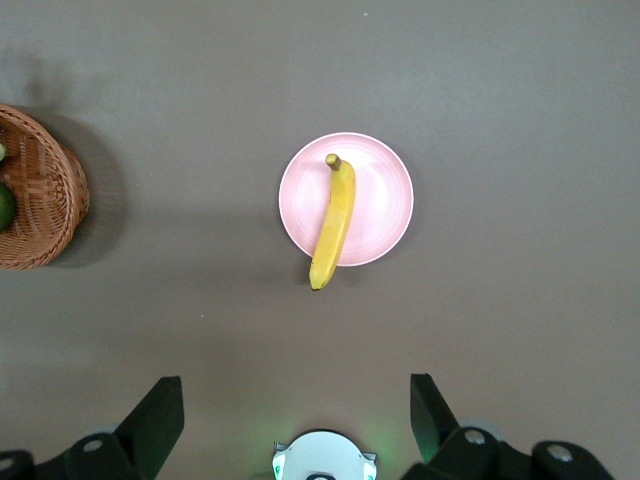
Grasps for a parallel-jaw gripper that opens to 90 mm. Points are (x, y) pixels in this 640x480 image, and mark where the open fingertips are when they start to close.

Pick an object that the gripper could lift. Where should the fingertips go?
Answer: [[317, 218], [356, 224]]

